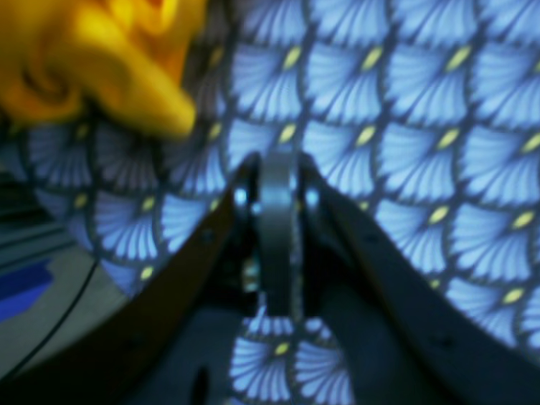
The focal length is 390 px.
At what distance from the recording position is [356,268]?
75mm

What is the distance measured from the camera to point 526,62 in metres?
0.126

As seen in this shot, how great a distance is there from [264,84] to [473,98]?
0.072m

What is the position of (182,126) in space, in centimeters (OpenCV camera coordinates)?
(-3.0, -2.6, 13.8)

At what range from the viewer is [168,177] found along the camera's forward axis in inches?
6.05

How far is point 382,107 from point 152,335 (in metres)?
0.109

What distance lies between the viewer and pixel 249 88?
5.66 inches

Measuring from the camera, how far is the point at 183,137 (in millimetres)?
150

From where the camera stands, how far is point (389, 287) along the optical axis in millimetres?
68

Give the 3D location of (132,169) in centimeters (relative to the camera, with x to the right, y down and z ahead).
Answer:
(-5.3, -1.3, 15.6)

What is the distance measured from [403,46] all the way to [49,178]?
0.144 meters

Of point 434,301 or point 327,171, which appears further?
point 327,171

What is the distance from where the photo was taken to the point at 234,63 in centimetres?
14.3

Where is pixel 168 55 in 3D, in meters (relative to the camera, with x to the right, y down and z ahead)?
(-0.034, -0.049, 0.134)

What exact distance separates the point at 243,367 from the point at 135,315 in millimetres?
110

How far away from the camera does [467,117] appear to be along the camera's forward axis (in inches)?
5.18

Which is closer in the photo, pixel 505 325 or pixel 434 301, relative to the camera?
pixel 434 301

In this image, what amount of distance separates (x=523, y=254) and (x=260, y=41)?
12.0 cm

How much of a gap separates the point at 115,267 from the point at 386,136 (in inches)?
4.67

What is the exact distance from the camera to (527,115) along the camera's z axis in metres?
0.128

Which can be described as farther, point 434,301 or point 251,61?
point 251,61
